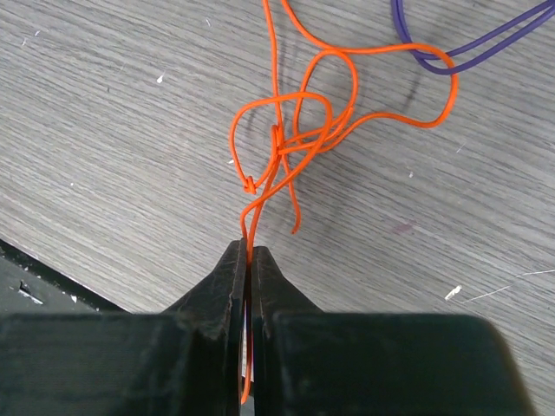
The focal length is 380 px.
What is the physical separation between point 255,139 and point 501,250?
11.0 centimetres

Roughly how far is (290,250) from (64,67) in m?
0.141

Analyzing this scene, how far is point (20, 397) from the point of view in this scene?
2.9cm

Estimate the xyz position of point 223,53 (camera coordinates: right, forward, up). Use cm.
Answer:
(-2.3, 15.7, 6.5)

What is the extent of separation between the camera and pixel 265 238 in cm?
17.6

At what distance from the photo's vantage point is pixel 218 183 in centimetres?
17.4

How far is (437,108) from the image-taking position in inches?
5.69

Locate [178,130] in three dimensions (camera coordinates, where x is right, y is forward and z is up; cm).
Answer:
(-4.6, 17.2, 3.6)

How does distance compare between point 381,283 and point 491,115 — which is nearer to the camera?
point 491,115

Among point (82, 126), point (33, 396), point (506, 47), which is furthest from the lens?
point (82, 126)

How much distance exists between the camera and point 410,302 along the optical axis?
0.167 m

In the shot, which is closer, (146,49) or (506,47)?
(506,47)

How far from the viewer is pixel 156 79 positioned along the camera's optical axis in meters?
0.167

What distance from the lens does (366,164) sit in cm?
15.6

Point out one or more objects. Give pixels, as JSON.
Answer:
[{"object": "orange cable", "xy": [294, 130]}]

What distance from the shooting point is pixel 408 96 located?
0.477 feet

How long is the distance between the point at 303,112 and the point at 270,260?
0.223 feet
